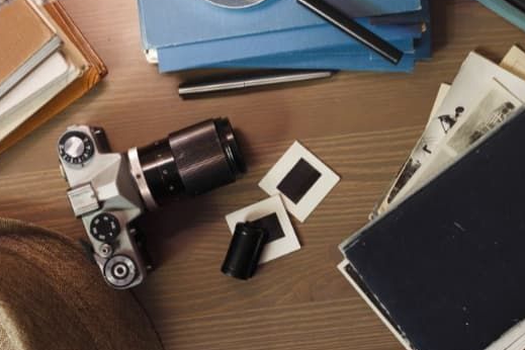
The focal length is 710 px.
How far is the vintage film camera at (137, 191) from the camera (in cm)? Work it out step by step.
Endpoints: (59, 168), (245, 168)
Physical size ≈ 20.5 cm
Size in the image = 245 - 59 = 186 px
Distance = focal length · physical size / size in the image = 710 · 20.5 / 186 = 78.3 cm
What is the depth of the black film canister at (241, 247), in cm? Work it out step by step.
Endpoints: (255, 221), (235, 278)
Physical size ≈ 7.1 cm
Size in the image = √((255 - 235)² + (278 - 221)²) = 60 px
Distance = focal length · physical size / size in the image = 710 · 7.1 / 60 = 84.0 cm
